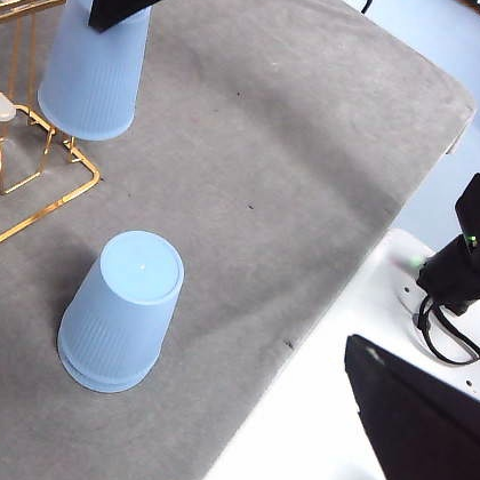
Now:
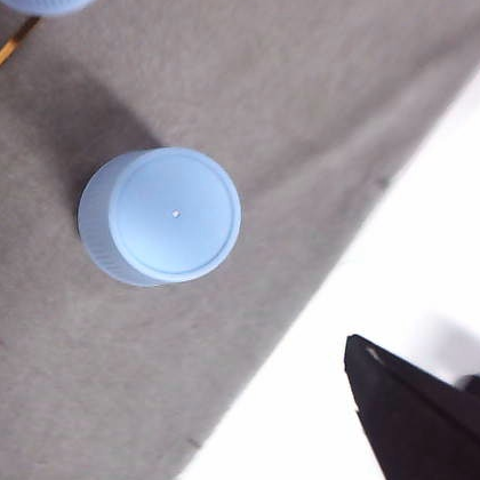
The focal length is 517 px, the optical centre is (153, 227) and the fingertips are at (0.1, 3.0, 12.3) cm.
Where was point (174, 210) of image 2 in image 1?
[139, 265]
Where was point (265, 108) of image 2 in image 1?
[202, 281]
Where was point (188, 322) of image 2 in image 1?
[135, 432]
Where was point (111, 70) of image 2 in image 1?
[98, 242]
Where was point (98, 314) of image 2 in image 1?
[60, 414]
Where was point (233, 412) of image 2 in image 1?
out of view
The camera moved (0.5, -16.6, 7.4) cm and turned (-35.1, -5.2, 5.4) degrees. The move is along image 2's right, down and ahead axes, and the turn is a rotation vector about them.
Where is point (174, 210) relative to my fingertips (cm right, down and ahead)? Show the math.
Same point in image 1: (139, 265)
Lens distortion: small
Corrected for the turn = (139, 265) rotated by (35.1, 5.2, -5.4) degrees = (176, -83)
Disparity in y = -83 − 210 = -293 px
Pixels from centre = -83 − 227 = -310 px
Depth = (focal length × move down − pixels from centre × move ahead) ÷ disparity = (517 × (-16.6) − (-310) × 7.4) ÷ (-293) = (-8582.2 − (-2294)) ÷ (-293) = -6288.2 ÷ (-293) = 21.5 cm
Right of the camera = (x − centre x) × depth ÷ focal length = (174 − 153) × 21.5 ÷ 517 = 0.9 cm
Down from the camera = (y − centre y) × depth ÷ focal length = (210 − 227) × 21.5 ÷ 517 = -0.7 cm
From the fingertips = (right, down, depth) − fingertips = (0.9, -0.7, 21.5) − (0.1, 3.0, 12.3) = (0.8, -3.7, 9.2) cm
Would the fingertips close on that exact spot? no
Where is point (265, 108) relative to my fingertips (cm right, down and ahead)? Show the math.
Same point in image 1: (202, 281)
Lens distortion: small
Corrected for the turn = (202, 281) rotated by (35.1, 5.2, -5.4) degrees = (251, -71)
Disparity in y = -71 − 108 = -179 px
Pixels from centre = -71 − 227 = -298 px
Depth = (focal length × move down − pixels from centre × move ahead) ÷ disparity = (517 × (-16.6) − (-298) × 7.4) ÷ (-179) = (-8582.2 − (-2205.2)) ÷ (-179) = -6377 ÷ (-179) = 35.6 cm
Right of the camera = (x − centre x) × depth ÷ focal length = (265 − 153) × 35.6 ÷ 517 = 7.7 cm
Down from the camera = (y − centre y) × depth ÷ focal length = (108 − 227) × 35.6 ÷ 517 = -8.2 cm
From the fingertips = (right, down, depth) − fingertips = (7.7, -8.2, 35.6) − (0.1, 3.0, 12.3) = (7.6, -11.2, 23.3) cm
Would the fingertips close on that exact spot? no
